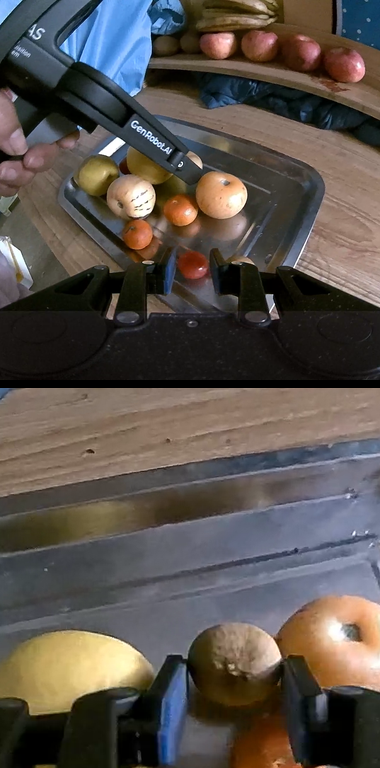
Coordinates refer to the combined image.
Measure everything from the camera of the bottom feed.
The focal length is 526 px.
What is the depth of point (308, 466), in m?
0.232
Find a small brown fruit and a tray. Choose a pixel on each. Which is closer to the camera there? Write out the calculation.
Small brown fruit: at (235, 664), depth ≈ 14.3 cm
Tray: at (102, 505), depth ≈ 21.3 cm
Compare the depths: 14.3 < 21.3
Closer to the camera: small brown fruit
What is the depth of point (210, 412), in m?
0.256
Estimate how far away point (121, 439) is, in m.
0.244
